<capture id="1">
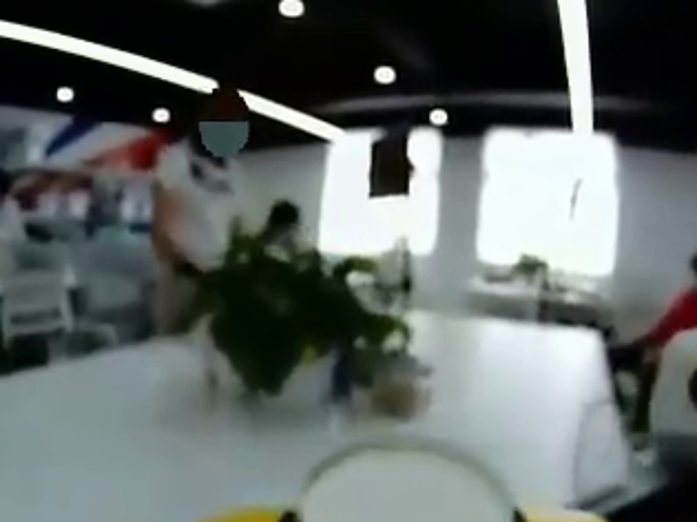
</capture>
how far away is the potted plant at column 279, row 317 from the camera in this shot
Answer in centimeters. 71 cm.
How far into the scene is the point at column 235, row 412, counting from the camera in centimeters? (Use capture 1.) 78 cm.
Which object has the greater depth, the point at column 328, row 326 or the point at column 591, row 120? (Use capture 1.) The point at column 591, row 120.
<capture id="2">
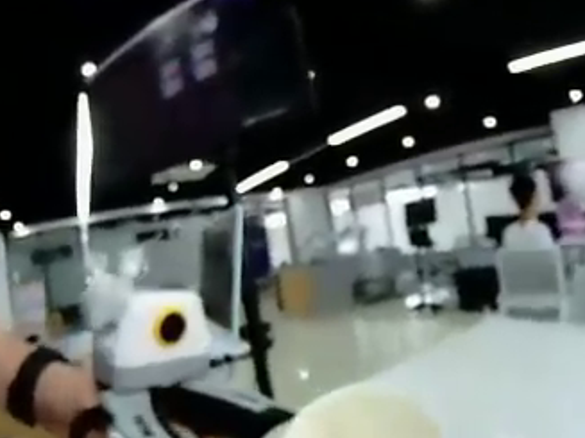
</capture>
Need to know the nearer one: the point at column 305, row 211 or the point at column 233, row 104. The point at column 233, row 104.
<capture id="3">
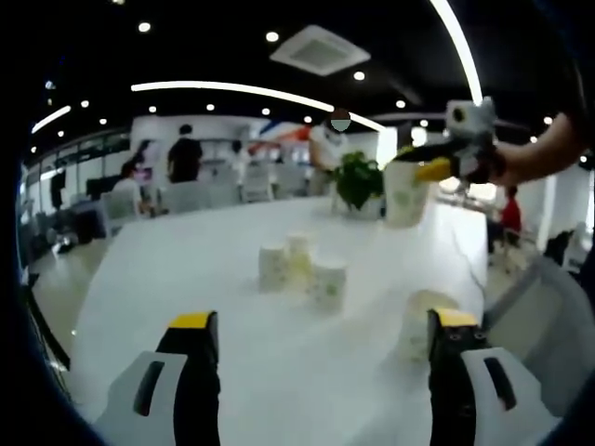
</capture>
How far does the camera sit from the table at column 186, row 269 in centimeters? 38 cm.
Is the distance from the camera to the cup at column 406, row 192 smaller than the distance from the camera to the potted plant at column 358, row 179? Yes.
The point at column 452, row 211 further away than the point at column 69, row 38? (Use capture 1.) Yes.
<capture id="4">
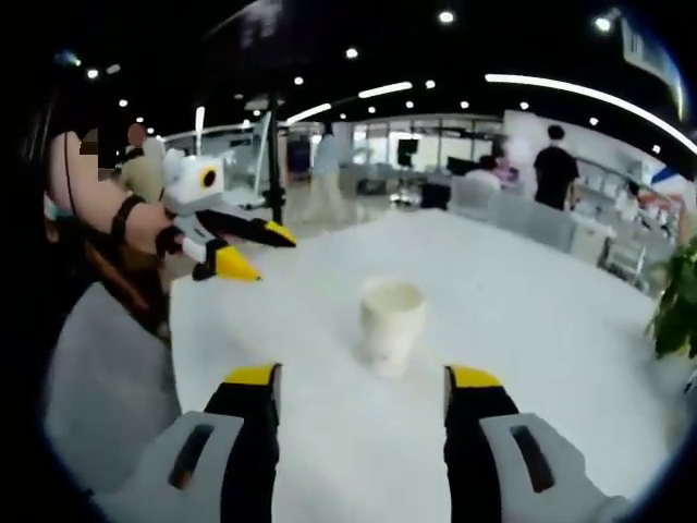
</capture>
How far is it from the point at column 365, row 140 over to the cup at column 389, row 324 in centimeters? 594 cm.
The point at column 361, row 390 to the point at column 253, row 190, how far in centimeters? 55 cm.
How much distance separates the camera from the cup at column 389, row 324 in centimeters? 24 cm.
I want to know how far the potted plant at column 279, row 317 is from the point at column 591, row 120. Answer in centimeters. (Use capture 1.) 467 cm.
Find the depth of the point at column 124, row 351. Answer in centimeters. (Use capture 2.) 21 cm.
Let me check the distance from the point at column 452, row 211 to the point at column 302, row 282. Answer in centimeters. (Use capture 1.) 469 cm.
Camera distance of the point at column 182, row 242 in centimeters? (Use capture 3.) 53 cm.
